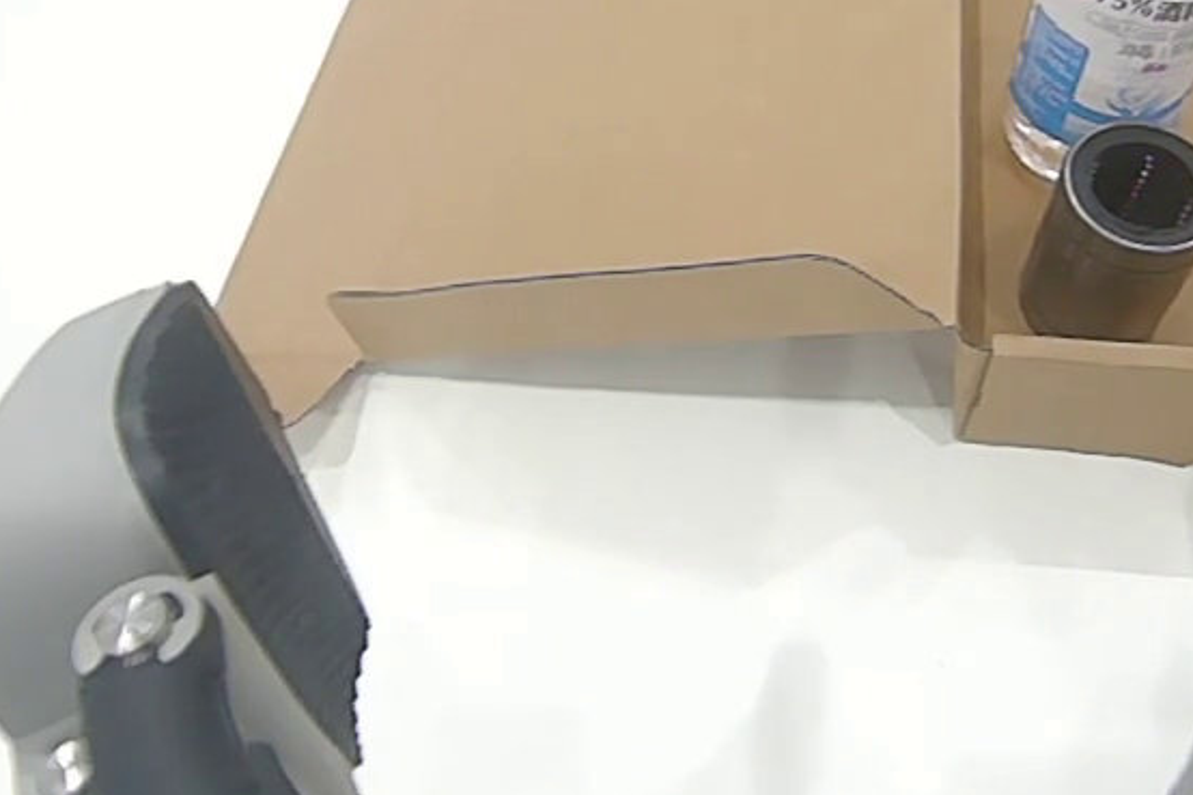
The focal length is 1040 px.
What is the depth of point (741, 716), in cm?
30.7
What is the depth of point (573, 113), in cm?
38.9
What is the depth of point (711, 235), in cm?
33.6
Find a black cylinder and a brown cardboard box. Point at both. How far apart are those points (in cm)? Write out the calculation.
Black cylinder: at (1138, 210), depth ≈ 33.7 cm
Brown cardboard box: at (668, 61), depth ≈ 38.9 cm
Difference across the image ≈ 16.9 cm
Depth difference = 38.9 − 33.7 = 5.2 cm
Straight-line distance = √(difference across the image² + depth difference²) = √(16.9² + 5.2²) = 17.7 cm
